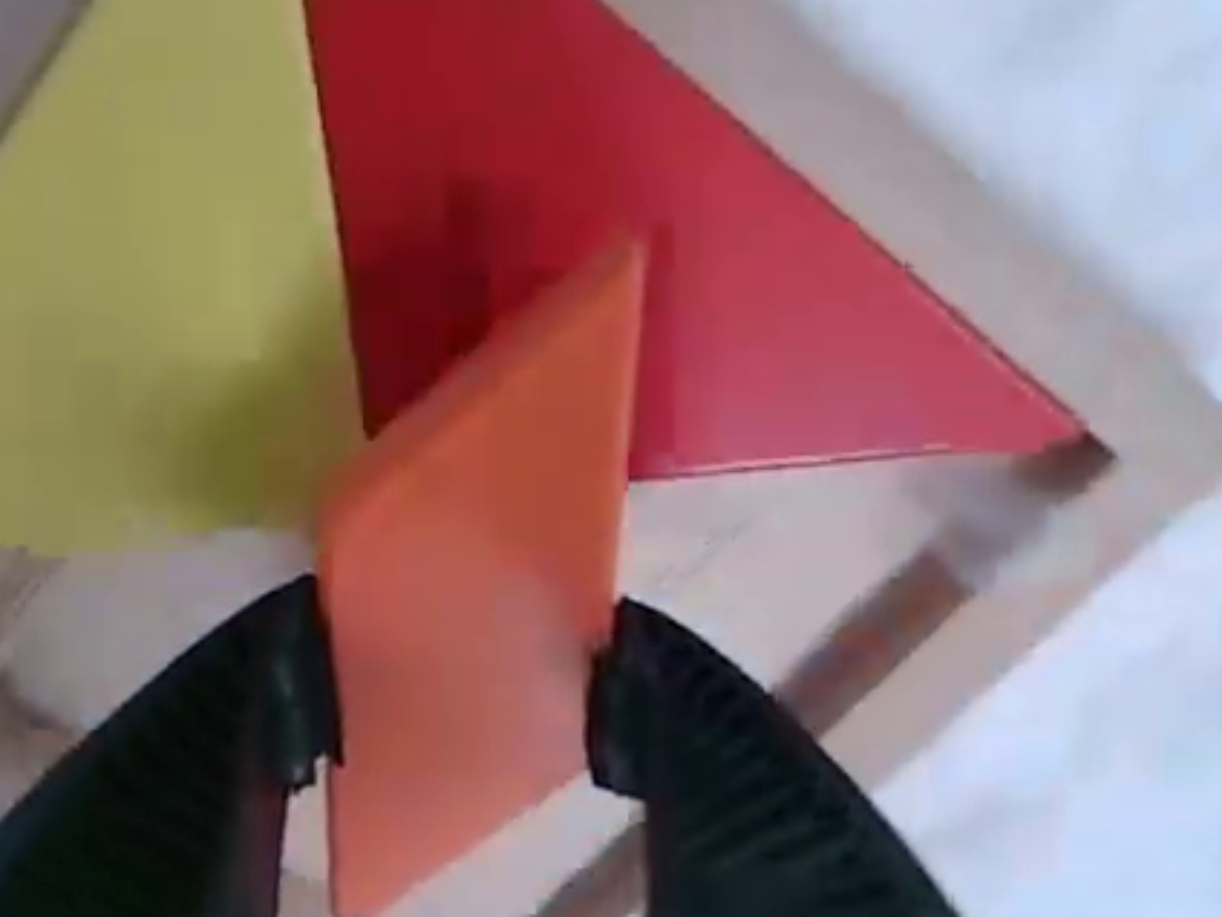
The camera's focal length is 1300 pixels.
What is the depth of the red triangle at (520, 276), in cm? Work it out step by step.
Real size ≈ 3.9 cm
Opposite edges: (414, 399), (690, 82)
Size in the image = √((690 − 414)² + (399 − 82)²) = 420 px
Distance = focal length × real size ÷ size in the image = 1300 × 3.9 ÷ 420 = 12.1 cm
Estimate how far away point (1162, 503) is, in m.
0.131
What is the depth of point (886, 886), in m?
0.090
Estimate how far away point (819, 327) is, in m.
0.122
